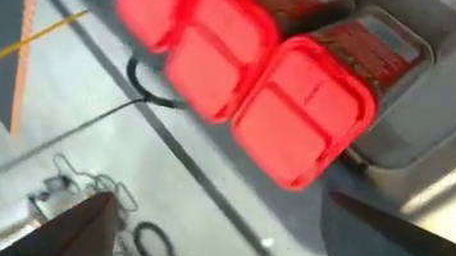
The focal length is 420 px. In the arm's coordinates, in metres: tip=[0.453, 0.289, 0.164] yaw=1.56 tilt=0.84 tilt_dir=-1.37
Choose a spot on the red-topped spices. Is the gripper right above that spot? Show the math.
Red-topped spices: pixel (268, 36)
Going straight down, the gripper lands at: (369, 117)
Gap right in the image ≈ -0.047 m
Gap up in the image ≈ 0.021 m
Image right, in the arm's axes = (cos(yaw), sin(yaw)) = (cos(1.56), sin(1.56)) = (0.011, 1.000)
Image up, in the arm's axes = (-sin(yaw), cos(yaw)) = (-1.000, 0.011)
Move = gap right * image right + gap up * image up = -0.047 * (0.011, 1.000) + 0.021 * (-1.000, 0.011) = (-0.022, -0.047) m
Goal = tip + move = (0.453, 0.289) + (-0.022, -0.047) = (0.431, 0.242) m
Distance to move = sqrt((-0.022)^2 + (-0.047)^2) = 0.052 m
Lined up (within 0.02 m)? 0.052 >= 0.02, so no
